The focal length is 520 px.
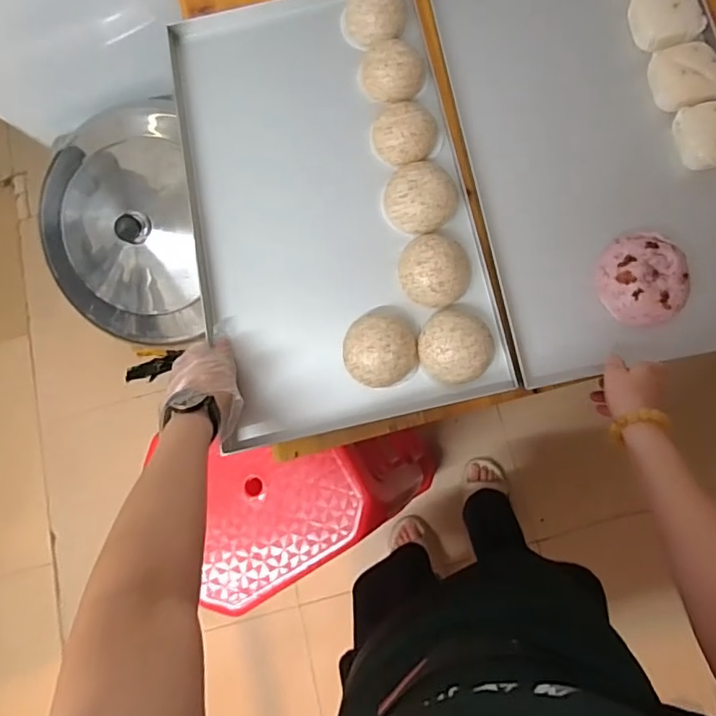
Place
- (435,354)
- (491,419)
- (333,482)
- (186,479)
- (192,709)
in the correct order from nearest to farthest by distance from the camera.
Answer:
(192,709), (186,479), (435,354), (333,482), (491,419)

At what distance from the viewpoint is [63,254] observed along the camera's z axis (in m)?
1.06

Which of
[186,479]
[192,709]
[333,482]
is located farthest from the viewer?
[333,482]

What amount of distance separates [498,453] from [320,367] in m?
0.61

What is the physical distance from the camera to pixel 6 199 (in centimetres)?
160.8

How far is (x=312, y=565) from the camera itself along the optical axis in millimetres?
793

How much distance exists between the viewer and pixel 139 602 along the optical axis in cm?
40.1

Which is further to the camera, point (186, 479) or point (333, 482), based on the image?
point (333, 482)

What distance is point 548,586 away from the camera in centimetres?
78.9

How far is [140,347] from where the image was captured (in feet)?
4.03

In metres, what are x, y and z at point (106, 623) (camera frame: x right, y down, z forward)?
(-0.156, 0.163, 0.382)

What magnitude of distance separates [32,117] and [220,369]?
86.6 cm

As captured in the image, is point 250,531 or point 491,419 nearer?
point 250,531

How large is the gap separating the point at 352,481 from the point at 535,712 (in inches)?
18.91

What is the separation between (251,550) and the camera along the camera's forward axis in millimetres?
806

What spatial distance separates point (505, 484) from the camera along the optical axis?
1296mm

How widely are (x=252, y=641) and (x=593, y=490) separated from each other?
2.984 ft

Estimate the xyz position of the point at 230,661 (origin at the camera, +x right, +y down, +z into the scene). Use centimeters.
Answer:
(-29.3, 71.5, 143.9)

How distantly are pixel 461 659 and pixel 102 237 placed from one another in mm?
979

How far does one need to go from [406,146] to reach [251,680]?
1348mm

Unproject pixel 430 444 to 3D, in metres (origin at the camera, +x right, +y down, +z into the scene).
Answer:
(0.198, 0.204, 1.361)

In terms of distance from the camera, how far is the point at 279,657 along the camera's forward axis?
1427 millimetres
